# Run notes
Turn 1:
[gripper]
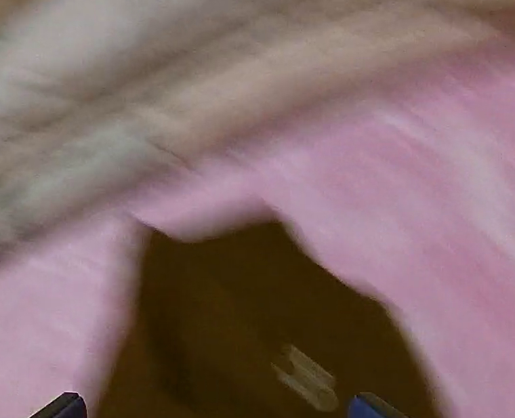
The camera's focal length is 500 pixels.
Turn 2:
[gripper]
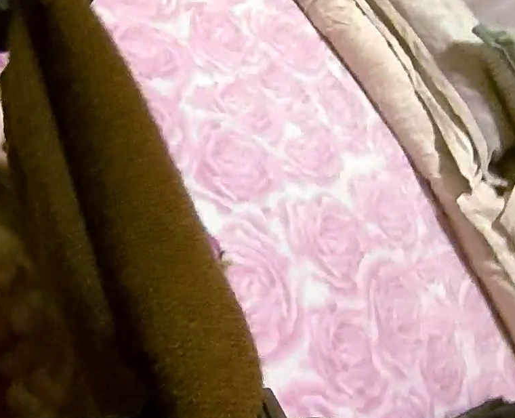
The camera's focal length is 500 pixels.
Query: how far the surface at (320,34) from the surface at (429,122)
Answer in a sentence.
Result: The vector from the surface at (320,34) to the surface at (429,122) has a length of 9.8 inches.
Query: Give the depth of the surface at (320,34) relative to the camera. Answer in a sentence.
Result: Along the camera's viewing axis, the surface at (320,34) is 34.7 inches out.
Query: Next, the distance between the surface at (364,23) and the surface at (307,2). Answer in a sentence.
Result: The segment joining the surface at (364,23) and the surface at (307,2) has a length of 4.4 inches.
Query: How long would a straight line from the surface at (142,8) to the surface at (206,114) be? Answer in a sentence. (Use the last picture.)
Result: The distance separating the surface at (142,8) and the surface at (206,114) is roughly 7.0 inches.
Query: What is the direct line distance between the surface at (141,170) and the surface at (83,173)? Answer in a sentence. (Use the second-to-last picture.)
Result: Between the surface at (141,170) and the surface at (83,173), the distance is 3.7 inches.
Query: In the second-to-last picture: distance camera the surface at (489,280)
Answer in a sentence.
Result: The estimated depth of the surface at (489,280) from the camera is 11.9 inches.
